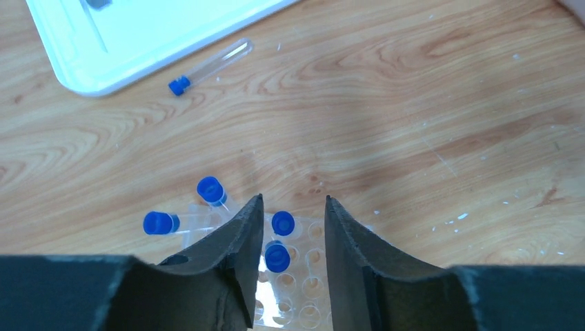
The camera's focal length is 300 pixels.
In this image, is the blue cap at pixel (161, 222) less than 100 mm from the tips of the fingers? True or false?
true
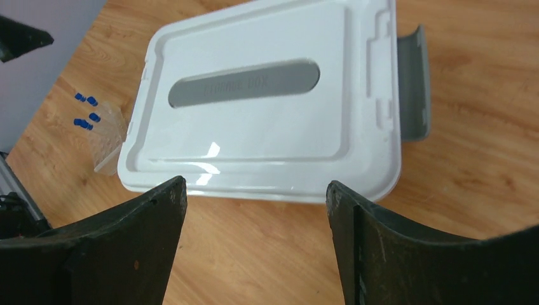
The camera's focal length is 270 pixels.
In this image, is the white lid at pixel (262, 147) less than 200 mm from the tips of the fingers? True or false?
true
